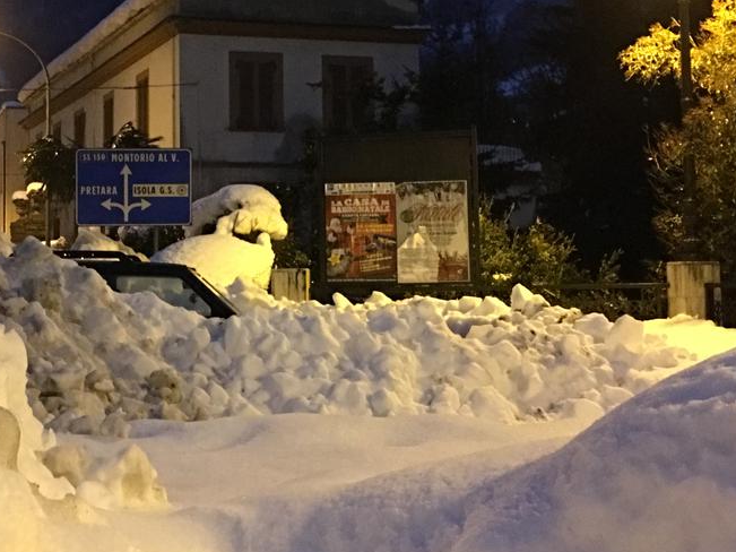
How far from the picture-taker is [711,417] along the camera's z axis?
3.56 metres

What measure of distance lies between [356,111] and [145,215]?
10096 mm

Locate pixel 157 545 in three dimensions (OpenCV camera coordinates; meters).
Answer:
(-0.86, 1.11, 4.51)

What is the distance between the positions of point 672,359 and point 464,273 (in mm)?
6379

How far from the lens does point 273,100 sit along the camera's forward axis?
90.0 feet

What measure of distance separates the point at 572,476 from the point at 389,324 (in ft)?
24.7

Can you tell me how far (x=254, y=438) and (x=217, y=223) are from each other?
13.4 meters

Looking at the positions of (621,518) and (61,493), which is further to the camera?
(61,493)

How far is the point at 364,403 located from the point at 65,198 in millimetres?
21116

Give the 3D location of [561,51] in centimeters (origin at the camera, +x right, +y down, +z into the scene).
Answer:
(501, -589, 3099)

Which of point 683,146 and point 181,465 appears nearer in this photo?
point 181,465

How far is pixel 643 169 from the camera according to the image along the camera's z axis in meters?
26.3

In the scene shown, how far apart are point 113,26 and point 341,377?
73.5 feet

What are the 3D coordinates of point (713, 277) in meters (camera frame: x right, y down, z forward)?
(4.41, 0.04, 15.22)

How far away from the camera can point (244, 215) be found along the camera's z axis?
20.4 metres

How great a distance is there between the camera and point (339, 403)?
30.1 ft

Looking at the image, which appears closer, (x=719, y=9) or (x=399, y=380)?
(x=399, y=380)

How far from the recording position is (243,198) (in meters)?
21.1

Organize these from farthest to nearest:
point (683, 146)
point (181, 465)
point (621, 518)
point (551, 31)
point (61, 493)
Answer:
point (551, 31), point (683, 146), point (181, 465), point (61, 493), point (621, 518)

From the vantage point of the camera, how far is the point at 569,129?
28.2 metres

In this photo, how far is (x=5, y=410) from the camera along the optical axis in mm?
4072

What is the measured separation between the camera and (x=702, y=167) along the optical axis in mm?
16549

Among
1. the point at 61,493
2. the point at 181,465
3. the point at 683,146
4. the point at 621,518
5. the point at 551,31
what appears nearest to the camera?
the point at 621,518
